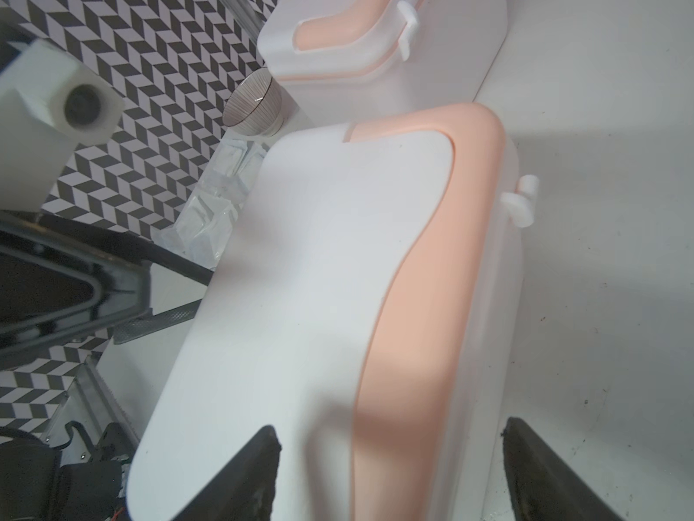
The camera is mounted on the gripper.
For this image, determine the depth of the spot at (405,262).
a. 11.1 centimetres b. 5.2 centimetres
a
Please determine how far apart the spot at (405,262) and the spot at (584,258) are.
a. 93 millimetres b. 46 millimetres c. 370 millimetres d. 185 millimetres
d
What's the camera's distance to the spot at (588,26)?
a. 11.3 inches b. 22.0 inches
a
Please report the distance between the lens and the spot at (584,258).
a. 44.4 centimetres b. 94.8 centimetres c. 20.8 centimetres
c
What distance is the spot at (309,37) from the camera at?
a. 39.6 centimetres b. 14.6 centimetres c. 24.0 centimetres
c
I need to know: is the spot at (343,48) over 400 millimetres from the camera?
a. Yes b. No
b
